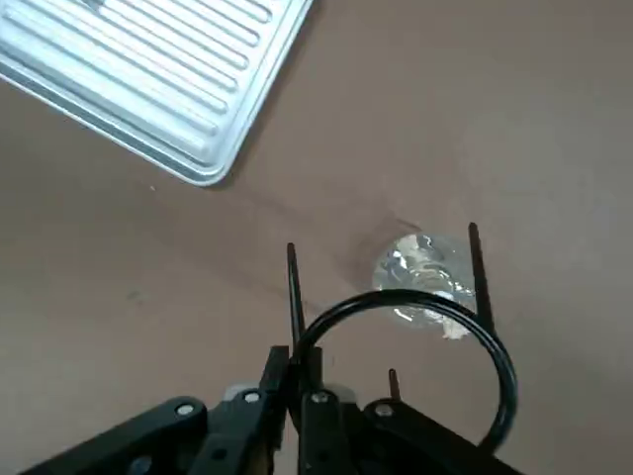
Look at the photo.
From the surface at (324, 118) to the surface at (418, 107) it is 7.8 centimetres.
Between the surface at (217, 172) and the surface at (53, 133), the distance is 15.5 centimetres.
From the camera's viewpoint, the farther of the surface at (196, 28) and the surface at (354, 338) is the surface at (354, 338).
The distance from the camera to the surface at (217, 172) is 32.8 centimetres.
From where the picture was taken, the surface at (324, 118) is about 32.2 centimetres away.
In camera coordinates, the surface at (114, 124) has a depth of 33.0 centimetres.
The estimated depth of the surface at (418, 107) from the camera is 31.5 centimetres.
